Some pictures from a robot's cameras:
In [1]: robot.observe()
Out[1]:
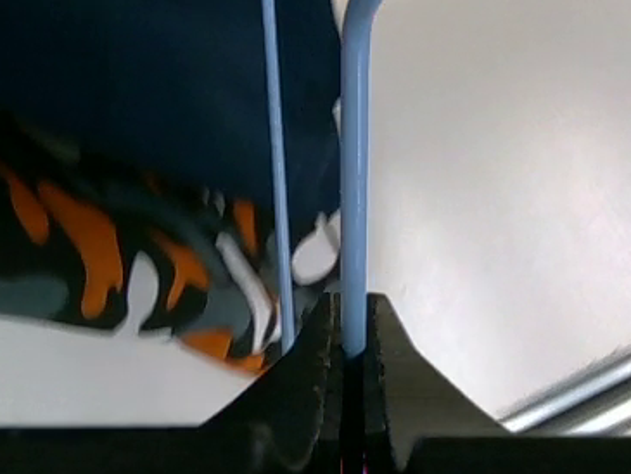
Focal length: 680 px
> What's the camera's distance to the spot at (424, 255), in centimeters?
43.7 centimetres from the camera.
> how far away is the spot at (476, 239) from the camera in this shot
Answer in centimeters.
Depth: 43.5 centimetres.
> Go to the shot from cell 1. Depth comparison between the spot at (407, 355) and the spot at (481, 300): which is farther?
Farther: the spot at (481, 300)
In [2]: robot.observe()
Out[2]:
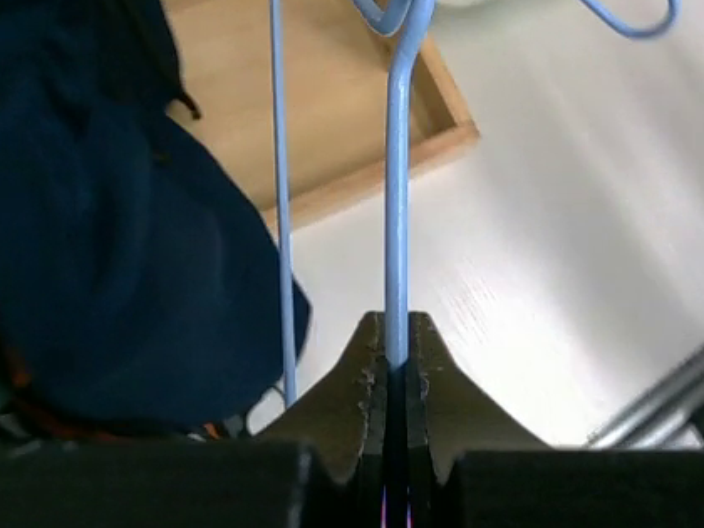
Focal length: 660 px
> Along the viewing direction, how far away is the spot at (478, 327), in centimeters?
The spot at (478, 327) sits about 56.6 centimetres away.
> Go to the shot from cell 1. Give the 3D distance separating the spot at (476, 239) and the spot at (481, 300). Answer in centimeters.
I get 4.0 centimetres.
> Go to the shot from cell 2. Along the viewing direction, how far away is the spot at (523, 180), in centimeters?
Approximately 59.3 centimetres.
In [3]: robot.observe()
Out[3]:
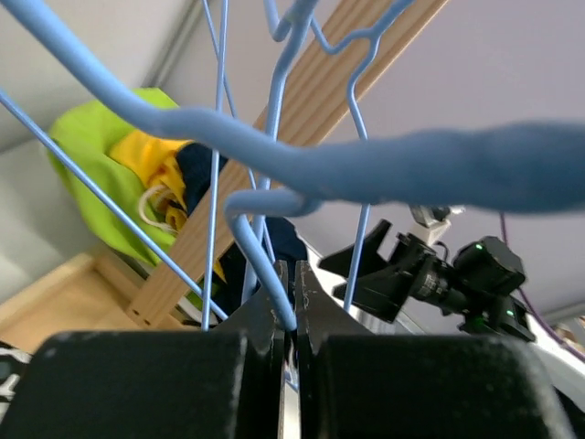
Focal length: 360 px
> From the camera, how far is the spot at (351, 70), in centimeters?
Roughly 23.1 centimetres.
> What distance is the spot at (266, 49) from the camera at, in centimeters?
It's about 70.6 centimetres away.
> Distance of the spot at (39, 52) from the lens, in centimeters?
Estimated at 45.1 centimetres.
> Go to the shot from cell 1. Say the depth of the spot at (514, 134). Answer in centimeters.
The camera is 43.1 centimetres from the spot at (514, 134).
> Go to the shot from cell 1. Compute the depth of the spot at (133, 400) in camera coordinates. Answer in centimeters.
The depth is 44.7 centimetres.
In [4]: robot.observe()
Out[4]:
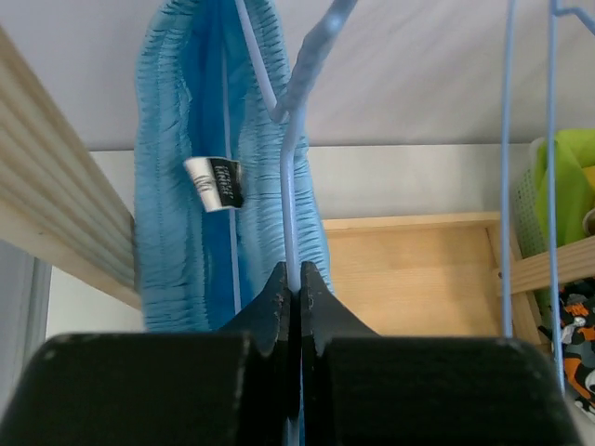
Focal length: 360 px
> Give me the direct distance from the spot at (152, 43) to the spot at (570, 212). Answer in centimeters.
Around 58.3 centimetres, point to point.
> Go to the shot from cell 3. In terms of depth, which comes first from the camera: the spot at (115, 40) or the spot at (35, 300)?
Should be the spot at (35, 300).
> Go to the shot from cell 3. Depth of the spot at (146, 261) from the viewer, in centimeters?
45.8 centimetres or so.
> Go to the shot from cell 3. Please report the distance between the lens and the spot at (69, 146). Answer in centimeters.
Around 42.4 centimetres.
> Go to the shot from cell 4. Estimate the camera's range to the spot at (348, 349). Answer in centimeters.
I'd estimate 3.3 centimetres.
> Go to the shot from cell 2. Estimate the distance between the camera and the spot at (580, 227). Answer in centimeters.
59.2 centimetres from the camera.
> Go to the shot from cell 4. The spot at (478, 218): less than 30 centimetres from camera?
no
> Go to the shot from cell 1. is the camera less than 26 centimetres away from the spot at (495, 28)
no
